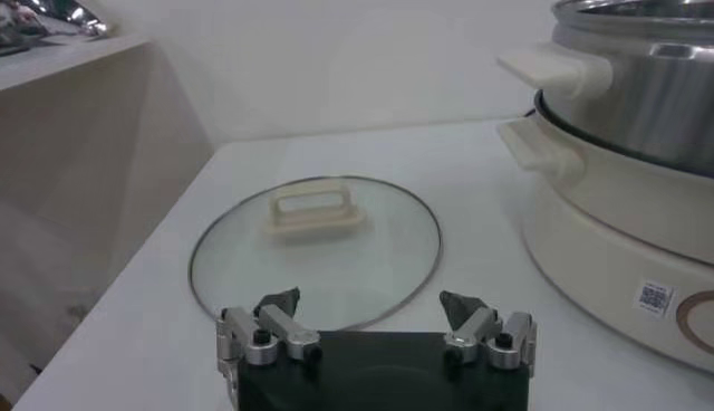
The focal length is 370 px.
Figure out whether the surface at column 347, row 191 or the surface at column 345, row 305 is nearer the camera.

the surface at column 345, row 305

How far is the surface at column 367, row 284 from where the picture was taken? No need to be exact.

36 cm

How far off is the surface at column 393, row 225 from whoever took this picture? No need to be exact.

43 cm

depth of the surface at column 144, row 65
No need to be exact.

63 cm

